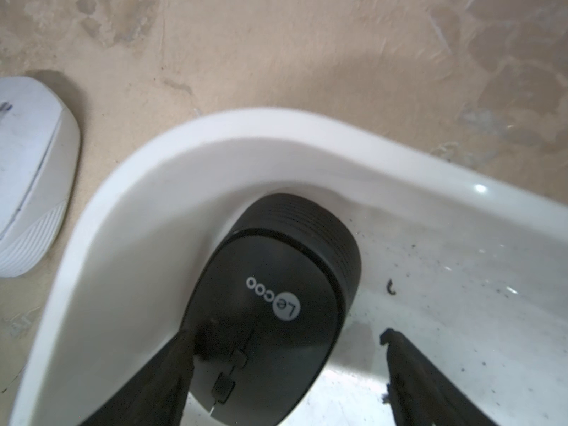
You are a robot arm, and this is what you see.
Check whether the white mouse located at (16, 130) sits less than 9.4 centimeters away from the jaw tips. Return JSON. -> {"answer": false}
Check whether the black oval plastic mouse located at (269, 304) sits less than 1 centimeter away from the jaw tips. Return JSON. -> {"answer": false}
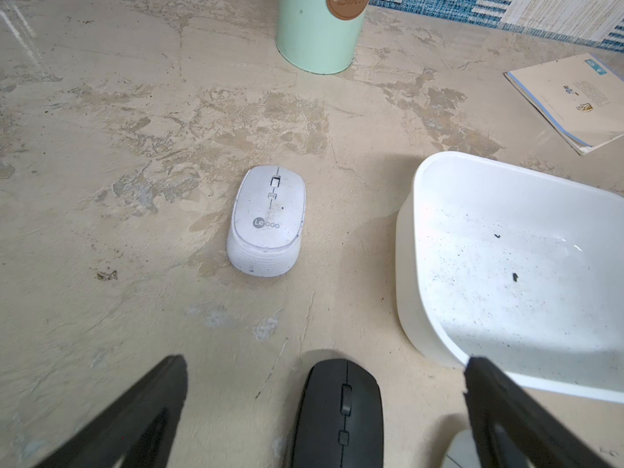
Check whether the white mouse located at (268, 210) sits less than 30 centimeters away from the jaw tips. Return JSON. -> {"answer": true}
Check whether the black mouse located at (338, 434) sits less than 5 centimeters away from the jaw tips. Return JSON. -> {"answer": false}
